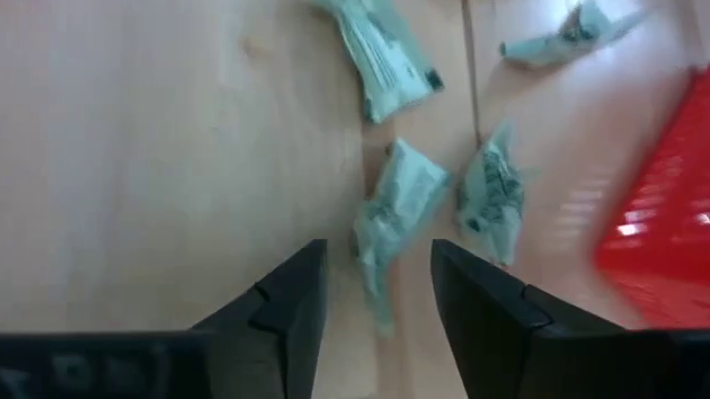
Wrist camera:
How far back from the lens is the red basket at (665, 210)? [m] 0.124 metres
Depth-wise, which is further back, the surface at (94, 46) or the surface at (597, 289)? the surface at (597, 289)
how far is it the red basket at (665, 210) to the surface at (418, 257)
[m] 0.086 metres
